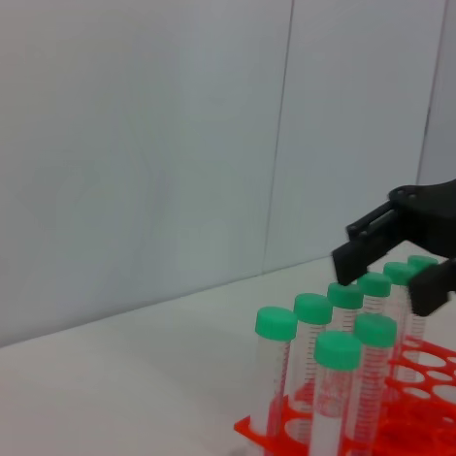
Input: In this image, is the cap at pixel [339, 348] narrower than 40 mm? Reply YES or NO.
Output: YES
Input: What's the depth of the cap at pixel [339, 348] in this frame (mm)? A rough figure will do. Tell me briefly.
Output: The distance from the camera to the cap at pixel [339, 348] is 278 mm.
